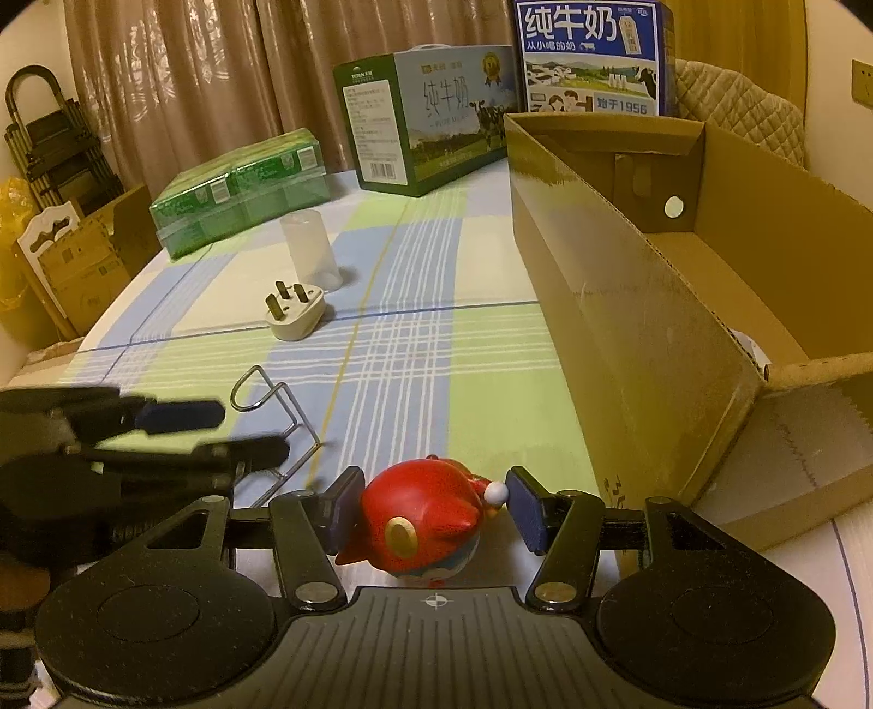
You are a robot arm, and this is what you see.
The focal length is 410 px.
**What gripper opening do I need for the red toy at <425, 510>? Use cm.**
3.8 centimeters.

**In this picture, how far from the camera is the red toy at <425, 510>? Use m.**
0.112 meters.

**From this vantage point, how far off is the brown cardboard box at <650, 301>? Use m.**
0.106 meters.

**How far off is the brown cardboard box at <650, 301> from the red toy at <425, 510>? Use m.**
0.089 meters.

